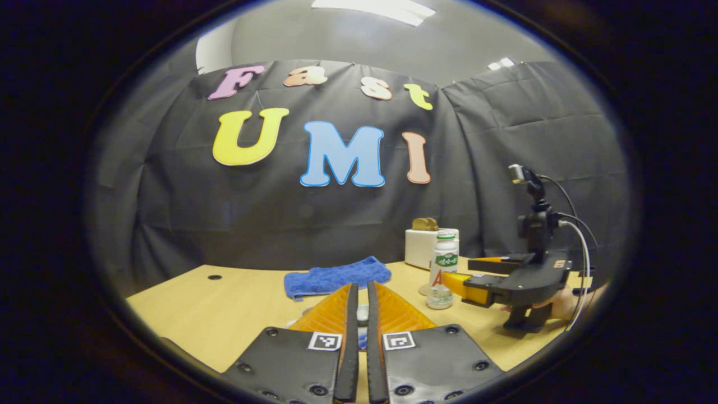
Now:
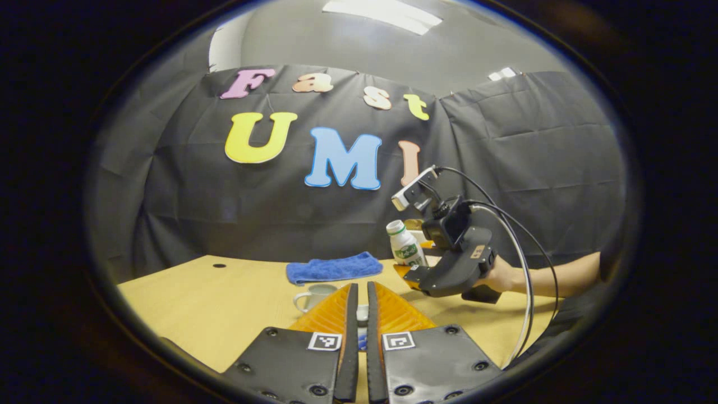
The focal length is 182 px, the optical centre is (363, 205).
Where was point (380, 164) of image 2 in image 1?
[383, 158]
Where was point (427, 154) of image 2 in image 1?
[434, 146]
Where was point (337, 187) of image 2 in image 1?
[337, 185]
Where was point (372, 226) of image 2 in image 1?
[378, 227]
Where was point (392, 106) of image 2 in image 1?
[393, 96]
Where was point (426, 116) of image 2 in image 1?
[430, 106]
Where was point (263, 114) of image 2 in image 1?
[252, 112]
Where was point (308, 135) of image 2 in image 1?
[302, 130]
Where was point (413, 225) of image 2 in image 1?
[423, 225]
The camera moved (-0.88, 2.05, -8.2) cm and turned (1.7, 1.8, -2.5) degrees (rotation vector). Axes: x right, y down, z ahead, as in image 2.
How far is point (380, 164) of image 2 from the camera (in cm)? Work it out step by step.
Match in image 1: (383, 158)
Lens distortion: too large to triangulate
Depth by eye ≈ 88.4 cm
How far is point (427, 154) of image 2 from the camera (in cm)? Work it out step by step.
Match in image 1: (434, 146)
Lens distortion: too large to triangulate
Depth by eye ≈ 100.9 cm
